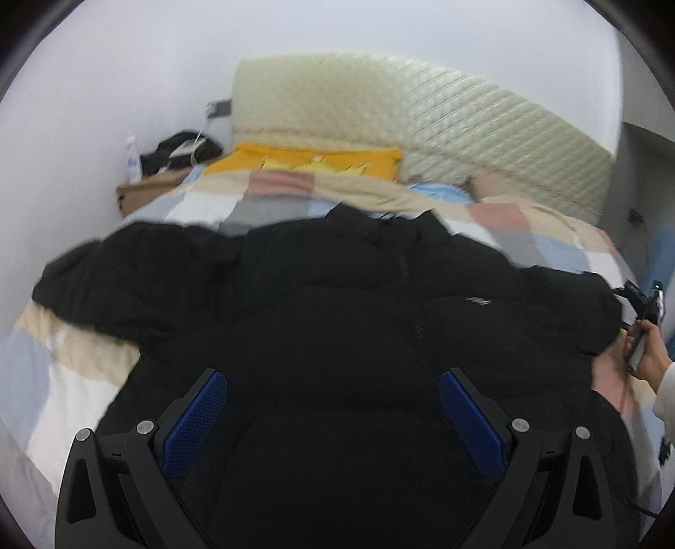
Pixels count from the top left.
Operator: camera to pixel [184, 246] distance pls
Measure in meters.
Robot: 0.279 m
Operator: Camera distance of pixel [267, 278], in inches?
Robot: 12.3 in
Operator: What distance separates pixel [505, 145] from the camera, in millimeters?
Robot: 698 mm
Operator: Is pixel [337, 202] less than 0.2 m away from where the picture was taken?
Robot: no
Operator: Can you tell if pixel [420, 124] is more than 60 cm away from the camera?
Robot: yes
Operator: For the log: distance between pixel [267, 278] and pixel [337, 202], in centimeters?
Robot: 35.6 cm
